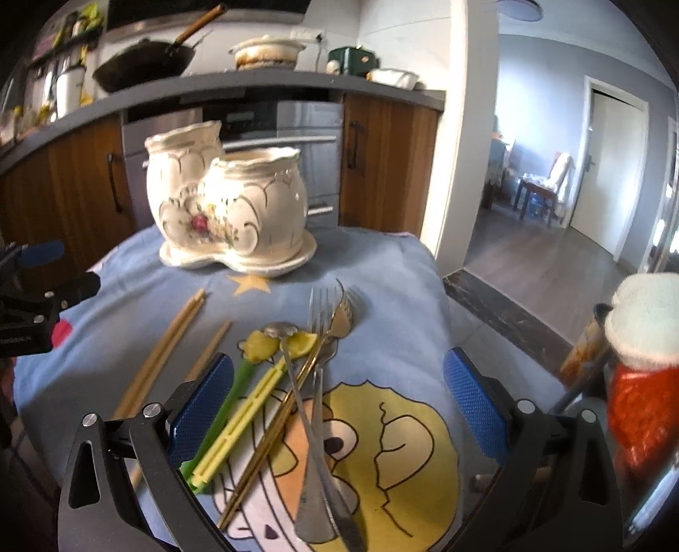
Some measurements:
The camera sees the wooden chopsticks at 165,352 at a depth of 6.5 inches.
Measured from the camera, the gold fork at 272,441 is 4.8 inches away.
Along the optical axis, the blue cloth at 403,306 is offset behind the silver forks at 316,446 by 4.1 inches.
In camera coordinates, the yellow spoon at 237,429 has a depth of 4.8 inches.
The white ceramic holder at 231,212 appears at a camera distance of 7.8 inches.
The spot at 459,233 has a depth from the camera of 43.3 inches.
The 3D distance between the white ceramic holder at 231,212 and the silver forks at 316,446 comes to 7.2 inches.
